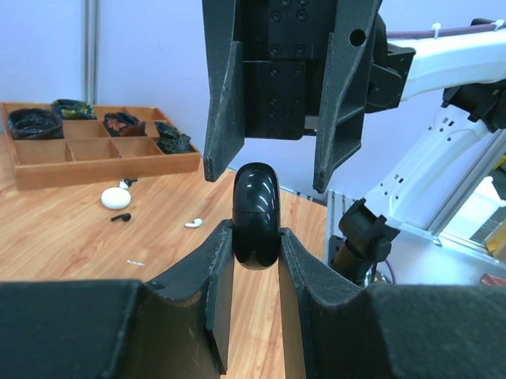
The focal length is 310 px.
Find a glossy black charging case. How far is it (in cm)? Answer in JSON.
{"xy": [256, 208], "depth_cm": 12.2}
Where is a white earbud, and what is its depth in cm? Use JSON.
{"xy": [193, 223], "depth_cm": 57.7}
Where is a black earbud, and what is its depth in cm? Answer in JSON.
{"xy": [120, 216], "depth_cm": 52.9}
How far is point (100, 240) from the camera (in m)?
0.483
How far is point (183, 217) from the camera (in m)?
0.586
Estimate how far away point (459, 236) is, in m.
0.849
